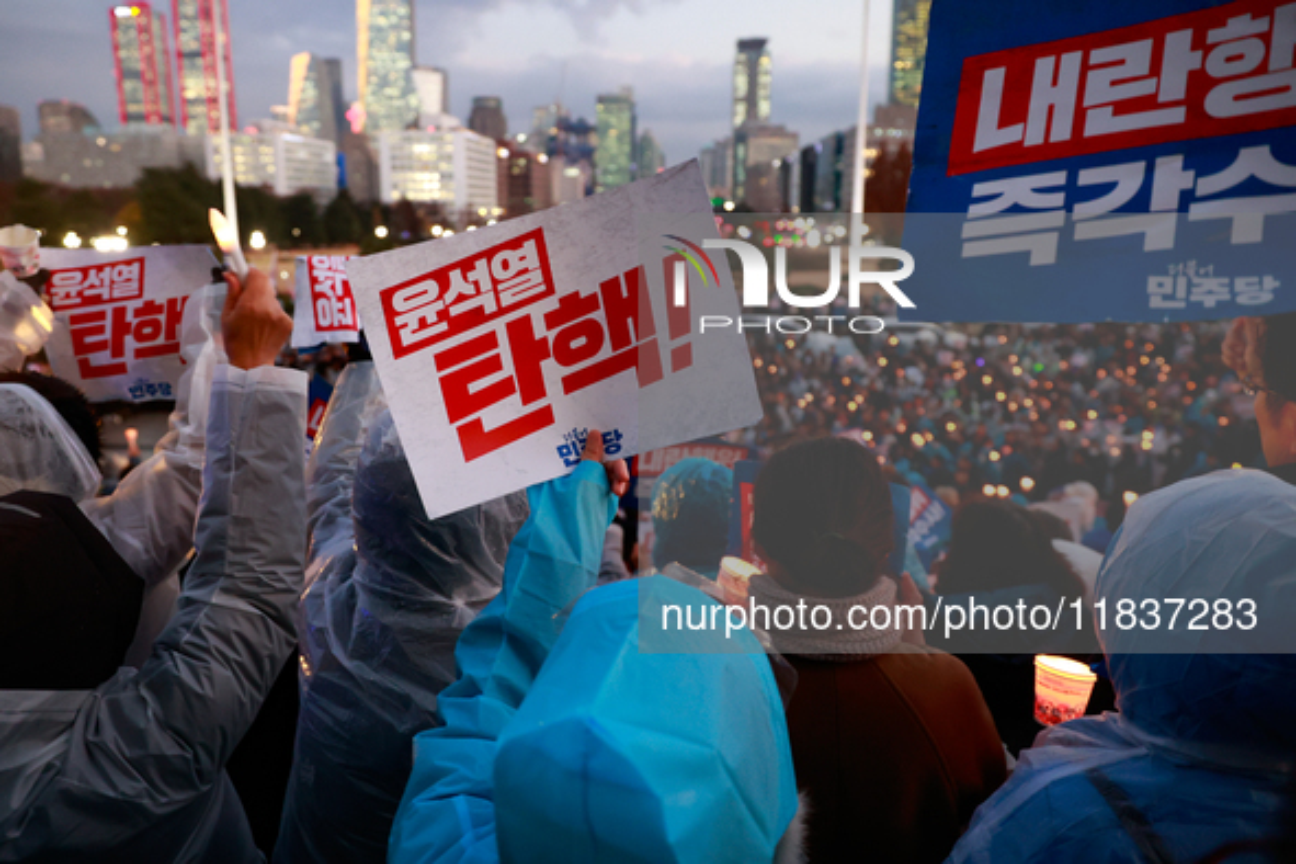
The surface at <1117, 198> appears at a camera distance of two hundred twenty-three centimetres.
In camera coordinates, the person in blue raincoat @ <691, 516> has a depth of three hundred twenty-two centimetres.
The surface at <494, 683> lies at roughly two hundred twenty-nine centimetres from the camera.
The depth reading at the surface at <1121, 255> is two hundred twenty-three centimetres.
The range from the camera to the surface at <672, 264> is two hundred fifty-five centimetres.
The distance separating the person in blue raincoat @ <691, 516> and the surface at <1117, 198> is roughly one hundred sixty-four centimetres.
